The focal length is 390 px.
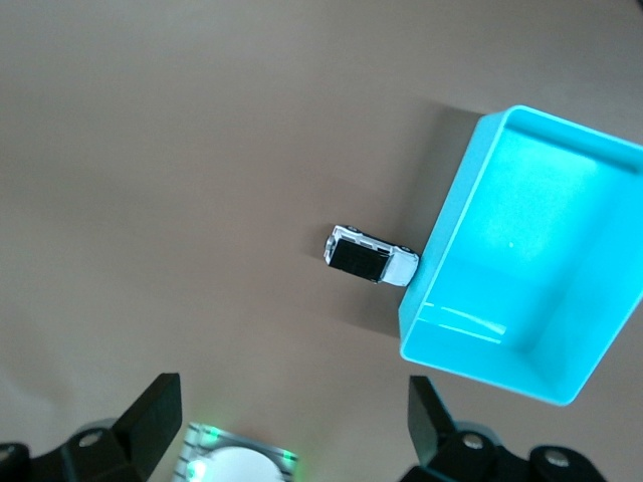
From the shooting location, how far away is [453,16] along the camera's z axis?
0.446 meters

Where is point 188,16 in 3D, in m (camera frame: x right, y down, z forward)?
(-0.161, -0.269, 0.457)

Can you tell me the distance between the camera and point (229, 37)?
462 millimetres

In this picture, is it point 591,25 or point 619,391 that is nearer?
point 591,25

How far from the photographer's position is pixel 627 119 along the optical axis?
473mm

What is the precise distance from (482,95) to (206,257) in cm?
42.0

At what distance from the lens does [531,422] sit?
0.615 metres

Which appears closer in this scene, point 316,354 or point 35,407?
point 316,354

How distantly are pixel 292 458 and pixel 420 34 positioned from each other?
0.669 m

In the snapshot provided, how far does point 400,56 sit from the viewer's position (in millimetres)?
461

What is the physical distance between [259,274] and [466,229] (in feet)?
0.958

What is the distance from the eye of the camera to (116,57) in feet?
1.556

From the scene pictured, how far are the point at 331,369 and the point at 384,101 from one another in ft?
1.293

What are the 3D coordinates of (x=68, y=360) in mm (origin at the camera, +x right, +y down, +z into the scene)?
(-408, 190, 616)

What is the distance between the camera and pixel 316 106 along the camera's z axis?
0.483 m

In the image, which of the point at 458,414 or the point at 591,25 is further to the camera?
the point at 458,414

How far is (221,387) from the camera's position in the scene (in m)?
0.619
